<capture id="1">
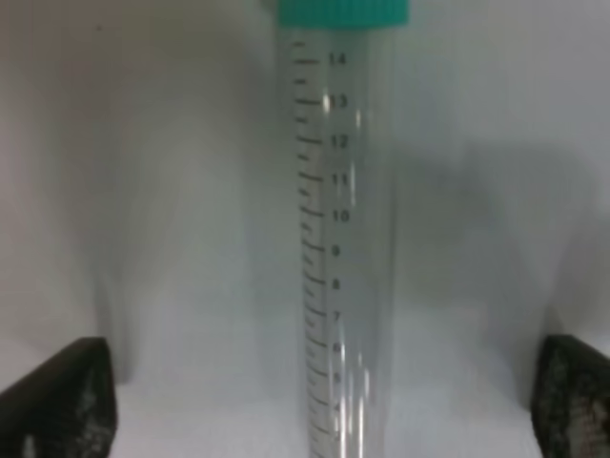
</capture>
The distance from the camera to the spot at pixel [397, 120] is 10.9cm.
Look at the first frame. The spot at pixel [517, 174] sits 11.0cm from the camera.
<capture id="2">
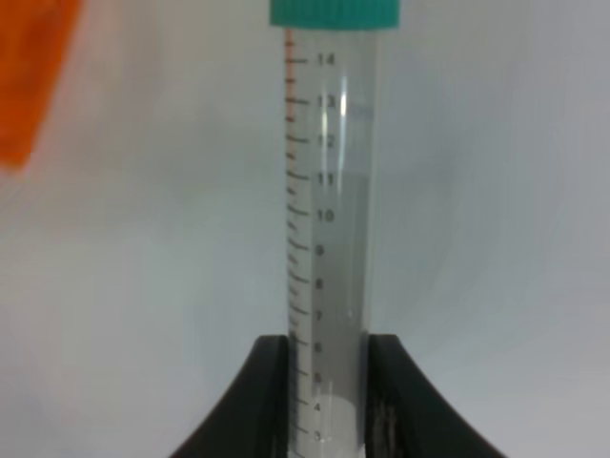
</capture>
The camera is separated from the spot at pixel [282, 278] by 30.4cm.
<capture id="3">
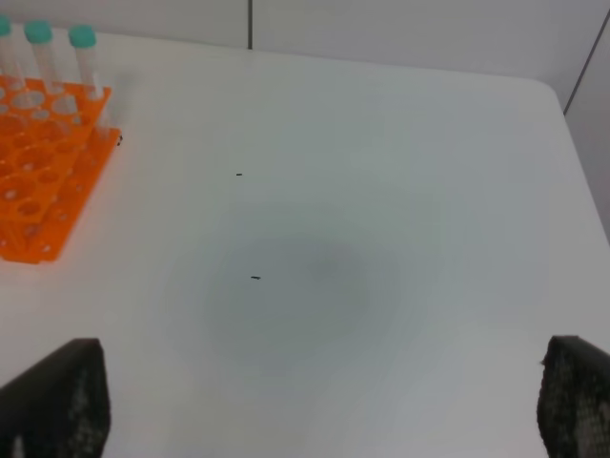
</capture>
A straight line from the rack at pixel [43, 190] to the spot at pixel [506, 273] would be 37.7cm long.
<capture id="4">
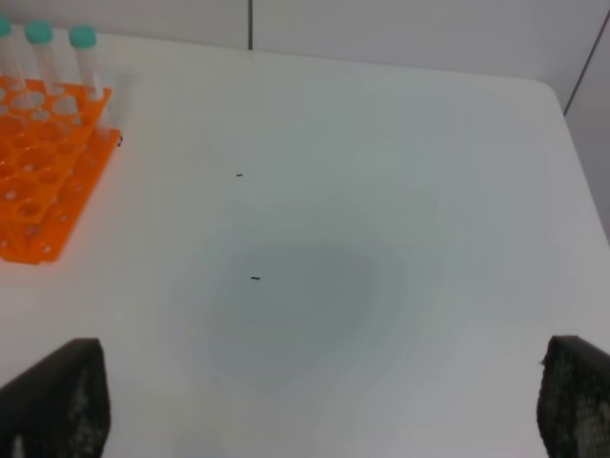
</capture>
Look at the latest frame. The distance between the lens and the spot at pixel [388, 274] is 47.5cm.
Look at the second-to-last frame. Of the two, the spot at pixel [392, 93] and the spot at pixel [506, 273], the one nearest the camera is the spot at pixel [506, 273].
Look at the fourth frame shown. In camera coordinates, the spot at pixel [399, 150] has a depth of 58.5cm.
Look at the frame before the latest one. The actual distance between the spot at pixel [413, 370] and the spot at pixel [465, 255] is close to 12.6cm.
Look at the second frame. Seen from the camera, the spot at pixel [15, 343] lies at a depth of 29.6cm.
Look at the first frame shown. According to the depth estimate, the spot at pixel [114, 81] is 11.0cm from the camera.
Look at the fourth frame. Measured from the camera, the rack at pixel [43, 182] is 46.0cm away.
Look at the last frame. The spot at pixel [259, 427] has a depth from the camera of 38.4cm.
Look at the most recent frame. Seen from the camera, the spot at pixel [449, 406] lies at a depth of 39.9cm.
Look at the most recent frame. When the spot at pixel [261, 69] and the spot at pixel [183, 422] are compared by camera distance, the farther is the spot at pixel [261, 69].
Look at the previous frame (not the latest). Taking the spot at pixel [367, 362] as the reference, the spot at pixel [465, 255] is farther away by 7.3cm.
